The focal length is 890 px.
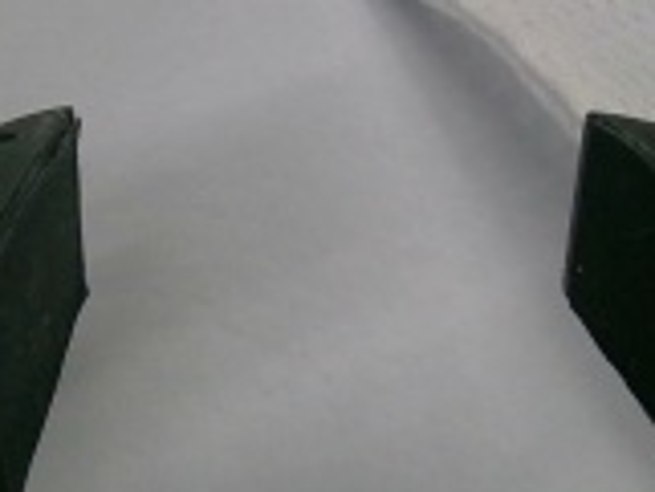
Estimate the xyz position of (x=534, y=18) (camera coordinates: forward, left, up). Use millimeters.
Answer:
(181, -42, 46)

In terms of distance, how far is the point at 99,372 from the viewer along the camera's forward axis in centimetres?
12.9

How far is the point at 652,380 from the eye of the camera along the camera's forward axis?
93 mm

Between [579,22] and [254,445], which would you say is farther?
[579,22]

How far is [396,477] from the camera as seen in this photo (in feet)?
0.464

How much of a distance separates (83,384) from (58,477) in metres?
0.013

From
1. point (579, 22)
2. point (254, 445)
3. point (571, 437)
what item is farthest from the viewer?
point (579, 22)

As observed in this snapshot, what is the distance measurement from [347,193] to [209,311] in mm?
33

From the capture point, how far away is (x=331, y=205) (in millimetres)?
152

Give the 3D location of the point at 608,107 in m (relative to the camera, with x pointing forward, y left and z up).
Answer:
(0.179, -0.055, 0.028)

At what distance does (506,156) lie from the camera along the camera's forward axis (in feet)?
0.558

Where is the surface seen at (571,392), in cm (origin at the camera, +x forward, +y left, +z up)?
(15.9, -4.1, -2.5)

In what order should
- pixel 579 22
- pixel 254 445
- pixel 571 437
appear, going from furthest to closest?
pixel 579 22 → pixel 571 437 → pixel 254 445

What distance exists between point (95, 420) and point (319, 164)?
5.7 centimetres

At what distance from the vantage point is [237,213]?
0.145 meters

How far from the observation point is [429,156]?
0.536 feet

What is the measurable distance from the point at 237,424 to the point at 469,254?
0.053m

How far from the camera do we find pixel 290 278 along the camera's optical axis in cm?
14.5

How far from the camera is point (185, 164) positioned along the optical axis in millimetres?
144

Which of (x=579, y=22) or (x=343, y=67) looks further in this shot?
(x=579, y=22)

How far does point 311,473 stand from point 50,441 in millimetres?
39

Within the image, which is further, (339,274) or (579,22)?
(579,22)

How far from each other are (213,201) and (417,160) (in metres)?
0.040
